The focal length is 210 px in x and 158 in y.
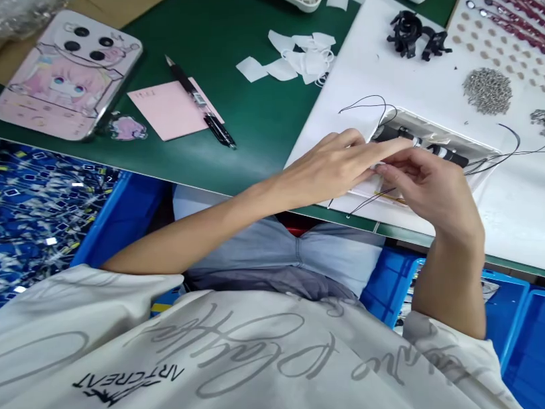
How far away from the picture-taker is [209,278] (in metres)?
0.40

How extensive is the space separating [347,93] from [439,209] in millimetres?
225

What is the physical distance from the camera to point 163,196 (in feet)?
1.94

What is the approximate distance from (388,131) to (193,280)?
1.488 ft

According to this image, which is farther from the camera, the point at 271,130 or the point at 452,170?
the point at 271,130

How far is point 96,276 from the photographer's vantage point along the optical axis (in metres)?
0.25

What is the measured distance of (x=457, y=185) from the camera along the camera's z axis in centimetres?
17.6

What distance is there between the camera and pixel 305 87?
269 mm

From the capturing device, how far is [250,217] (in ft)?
0.78

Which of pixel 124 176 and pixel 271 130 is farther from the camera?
pixel 124 176

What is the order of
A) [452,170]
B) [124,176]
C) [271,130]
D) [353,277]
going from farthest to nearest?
1. [353,277]
2. [124,176]
3. [271,130]
4. [452,170]

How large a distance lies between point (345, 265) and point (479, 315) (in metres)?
0.26

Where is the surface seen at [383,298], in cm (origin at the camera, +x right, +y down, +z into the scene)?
(29.5, 33.3, 52.6)

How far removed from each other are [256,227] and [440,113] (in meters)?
0.42

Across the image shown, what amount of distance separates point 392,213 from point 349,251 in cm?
24.7

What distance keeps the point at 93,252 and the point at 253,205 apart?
36.5 cm

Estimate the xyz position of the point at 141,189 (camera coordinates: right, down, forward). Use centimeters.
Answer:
(-26.3, -4.1, 47.8)

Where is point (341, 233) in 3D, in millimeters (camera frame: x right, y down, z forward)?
(186, 103, 546)

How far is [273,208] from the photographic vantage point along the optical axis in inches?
9.05

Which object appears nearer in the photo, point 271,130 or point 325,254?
point 271,130

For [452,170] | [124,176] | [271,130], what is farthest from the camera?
[124,176]

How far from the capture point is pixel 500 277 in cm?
49.8

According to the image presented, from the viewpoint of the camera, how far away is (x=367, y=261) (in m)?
0.51
